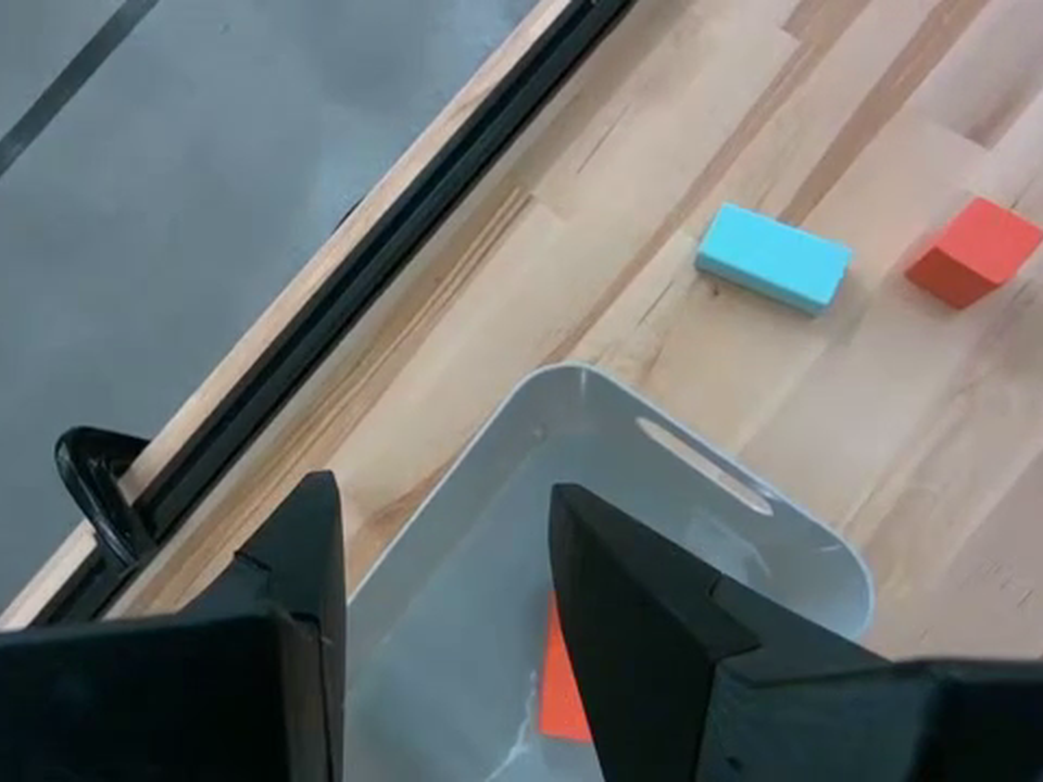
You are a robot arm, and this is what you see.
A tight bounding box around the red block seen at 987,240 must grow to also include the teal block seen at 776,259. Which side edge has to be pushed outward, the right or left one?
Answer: left
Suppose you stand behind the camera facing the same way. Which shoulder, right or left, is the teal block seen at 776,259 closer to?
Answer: right
